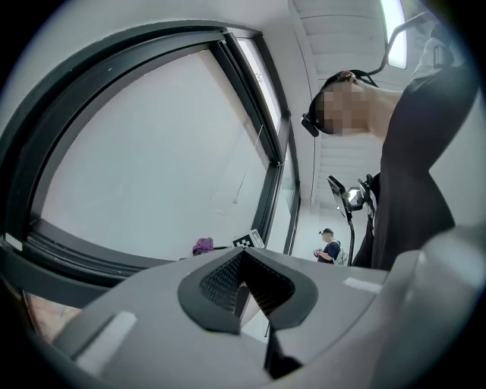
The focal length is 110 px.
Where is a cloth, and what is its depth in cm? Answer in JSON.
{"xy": [202, 246], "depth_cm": 36.3}
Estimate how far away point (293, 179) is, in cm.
263.4
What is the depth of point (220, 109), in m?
0.402
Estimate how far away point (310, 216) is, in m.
3.417
